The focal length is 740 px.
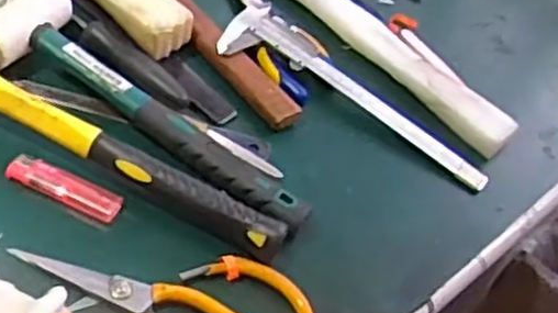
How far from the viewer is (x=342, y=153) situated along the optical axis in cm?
54.5

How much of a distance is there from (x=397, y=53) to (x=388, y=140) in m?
0.077

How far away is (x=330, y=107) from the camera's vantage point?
56.9 centimetres

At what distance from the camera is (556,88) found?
66.6 cm

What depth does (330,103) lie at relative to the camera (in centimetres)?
57.1

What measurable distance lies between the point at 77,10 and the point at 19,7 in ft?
0.200

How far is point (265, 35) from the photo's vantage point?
58.5cm

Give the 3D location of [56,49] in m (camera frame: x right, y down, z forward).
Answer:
(-0.161, -0.077, 0.529)

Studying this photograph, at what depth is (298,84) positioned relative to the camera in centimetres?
57.2

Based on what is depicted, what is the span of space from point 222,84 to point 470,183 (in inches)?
7.87

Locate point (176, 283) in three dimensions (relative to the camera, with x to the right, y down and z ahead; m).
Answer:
(-0.063, 0.078, 0.455)

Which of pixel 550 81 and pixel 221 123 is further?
pixel 550 81

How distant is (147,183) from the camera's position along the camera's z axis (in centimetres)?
47.7

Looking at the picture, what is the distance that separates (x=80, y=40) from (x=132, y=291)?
8.50 inches

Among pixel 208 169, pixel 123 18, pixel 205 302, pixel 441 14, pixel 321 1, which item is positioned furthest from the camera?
pixel 441 14

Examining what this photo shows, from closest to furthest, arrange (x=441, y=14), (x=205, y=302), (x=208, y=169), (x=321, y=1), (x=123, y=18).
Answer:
(x=205, y=302) → (x=208, y=169) → (x=123, y=18) → (x=321, y=1) → (x=441, y=14)

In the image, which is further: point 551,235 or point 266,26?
point 551,235

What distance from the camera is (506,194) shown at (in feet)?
1.794

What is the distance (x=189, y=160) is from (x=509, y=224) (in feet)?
0.764

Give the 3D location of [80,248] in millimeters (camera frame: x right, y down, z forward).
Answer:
(-128, 59, 473)

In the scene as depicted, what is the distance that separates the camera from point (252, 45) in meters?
0.575

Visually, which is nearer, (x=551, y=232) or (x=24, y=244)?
(x=24, y=244)

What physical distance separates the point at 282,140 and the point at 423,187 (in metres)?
0.109
